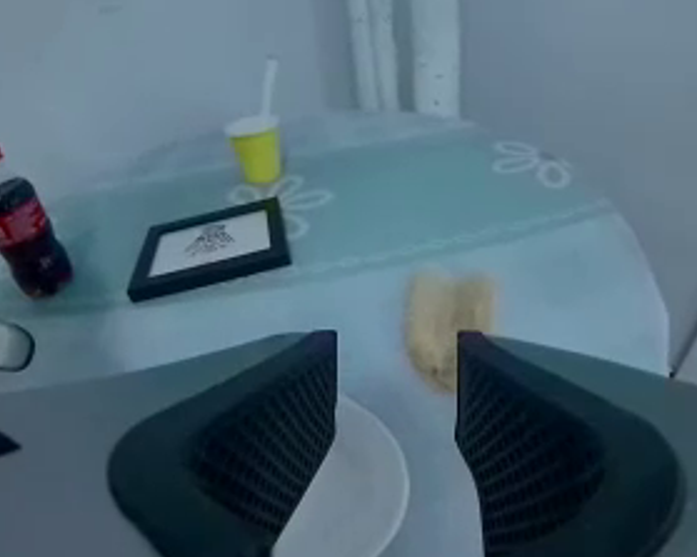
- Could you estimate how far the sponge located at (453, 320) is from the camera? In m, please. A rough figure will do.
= 0.24
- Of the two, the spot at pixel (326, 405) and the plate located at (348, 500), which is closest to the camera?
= spot at pixel (326, 405)
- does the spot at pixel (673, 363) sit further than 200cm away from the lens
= No.
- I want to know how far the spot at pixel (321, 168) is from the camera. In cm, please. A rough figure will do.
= 50
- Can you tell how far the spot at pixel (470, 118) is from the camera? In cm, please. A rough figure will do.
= 76
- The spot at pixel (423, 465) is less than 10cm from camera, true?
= No.
